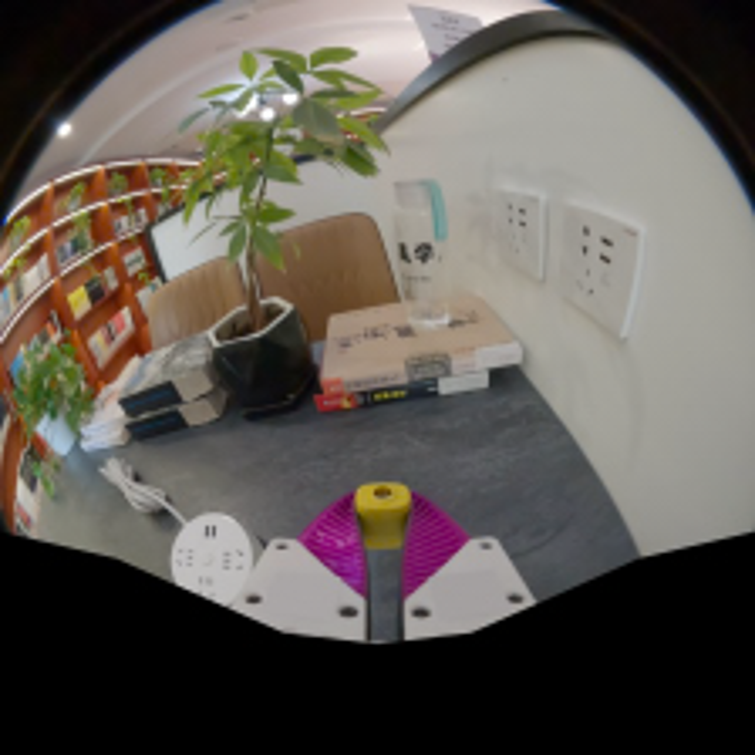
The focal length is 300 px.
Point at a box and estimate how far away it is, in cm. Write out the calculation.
Position in the image: (375, 348)
Edges: (324, 356), (503, 326)
Apparent span = √((503 − 324)² + (356 − 326)²) = 181 px
True span ≈ 23.1 cm
Depth = focal length × true span ÷ apparent span = 300 × 23.1 ÷ 181 = 38.3 cm
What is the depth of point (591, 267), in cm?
17.3
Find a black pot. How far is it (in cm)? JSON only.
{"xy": [271, 372], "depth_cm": 32.4}
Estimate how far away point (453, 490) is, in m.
0.25
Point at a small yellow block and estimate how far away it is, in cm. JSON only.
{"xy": [382, 507], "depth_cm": 12.7}
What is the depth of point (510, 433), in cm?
28.3
